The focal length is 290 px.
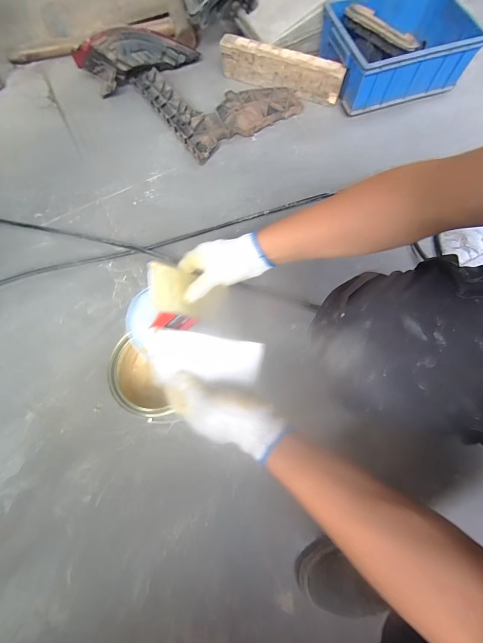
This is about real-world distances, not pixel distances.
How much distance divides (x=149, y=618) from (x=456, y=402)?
0.620 metres

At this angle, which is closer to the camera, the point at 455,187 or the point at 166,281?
the point at 455,187

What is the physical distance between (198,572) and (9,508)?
38.2cm

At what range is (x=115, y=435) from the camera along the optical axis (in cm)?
60.7

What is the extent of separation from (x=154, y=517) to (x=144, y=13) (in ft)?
5.165

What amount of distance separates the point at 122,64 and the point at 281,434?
1093 millimetres

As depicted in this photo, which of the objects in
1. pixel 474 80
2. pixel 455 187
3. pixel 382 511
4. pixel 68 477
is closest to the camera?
pixel 382 511

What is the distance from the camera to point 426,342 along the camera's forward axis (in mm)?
248

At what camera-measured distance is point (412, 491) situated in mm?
557

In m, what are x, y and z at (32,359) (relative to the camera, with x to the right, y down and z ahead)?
(-0.466, 0.085, 0.656)

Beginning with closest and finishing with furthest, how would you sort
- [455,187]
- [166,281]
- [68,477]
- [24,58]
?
[455,187] < [166,281] < [68,477] < [24,58]

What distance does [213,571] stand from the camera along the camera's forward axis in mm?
539

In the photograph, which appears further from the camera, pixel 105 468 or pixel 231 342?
pixel 105 468

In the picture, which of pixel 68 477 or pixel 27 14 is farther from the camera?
pixel 27 14

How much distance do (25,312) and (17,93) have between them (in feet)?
2.570

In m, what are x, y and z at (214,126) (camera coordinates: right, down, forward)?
(-0.077, -0.556, 0.836)

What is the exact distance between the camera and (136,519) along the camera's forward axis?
55.8 centimetres

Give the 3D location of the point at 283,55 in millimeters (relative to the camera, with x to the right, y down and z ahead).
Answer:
(122, -764, 844)

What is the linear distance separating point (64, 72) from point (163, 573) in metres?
1.403

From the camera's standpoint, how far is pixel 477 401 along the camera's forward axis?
256 millimetres

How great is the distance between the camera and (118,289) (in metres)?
0.710

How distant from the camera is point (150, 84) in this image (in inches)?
36.16

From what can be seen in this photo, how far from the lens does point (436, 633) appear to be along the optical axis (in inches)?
8.79
